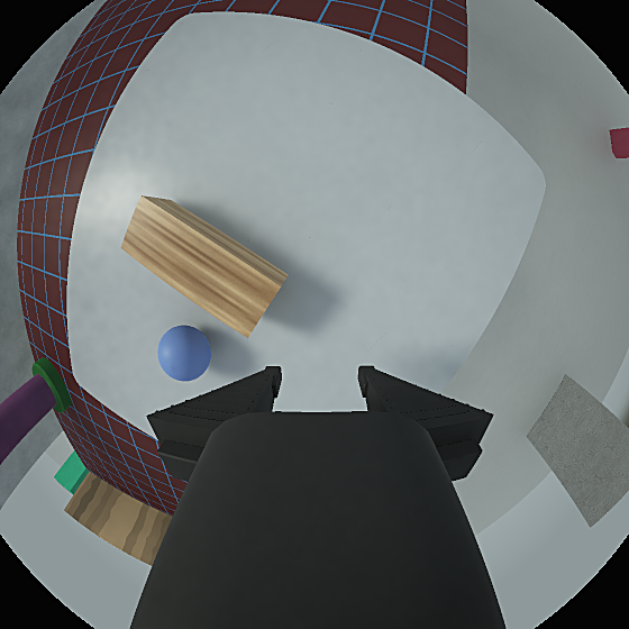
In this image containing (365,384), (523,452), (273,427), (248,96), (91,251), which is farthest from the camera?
(523,452)

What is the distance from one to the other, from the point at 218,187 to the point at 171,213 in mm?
41

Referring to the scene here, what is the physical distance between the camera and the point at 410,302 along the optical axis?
0.16 metres

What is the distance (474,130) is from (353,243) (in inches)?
5.45

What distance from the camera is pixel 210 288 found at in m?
0.12

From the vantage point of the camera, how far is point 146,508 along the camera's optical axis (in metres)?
0.32

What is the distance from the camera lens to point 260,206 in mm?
138

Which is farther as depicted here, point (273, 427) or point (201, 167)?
point (201, 167)

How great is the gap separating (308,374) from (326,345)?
0.093ft

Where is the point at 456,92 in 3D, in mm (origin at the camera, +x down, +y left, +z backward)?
(-170, -109, -102)

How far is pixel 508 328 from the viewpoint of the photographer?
3.204 ft

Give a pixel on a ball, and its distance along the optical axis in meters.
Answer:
(184,353), 0.134 meters

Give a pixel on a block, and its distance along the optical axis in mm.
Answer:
(202, 263), 116 mm

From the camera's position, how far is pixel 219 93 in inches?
4.22

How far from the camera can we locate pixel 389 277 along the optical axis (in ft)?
0.50

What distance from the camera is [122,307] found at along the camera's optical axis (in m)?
0.16

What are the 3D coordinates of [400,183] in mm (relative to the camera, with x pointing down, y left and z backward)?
(-85, -56, -132)

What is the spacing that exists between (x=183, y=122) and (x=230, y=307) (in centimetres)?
14.2

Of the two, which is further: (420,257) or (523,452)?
(523,452)
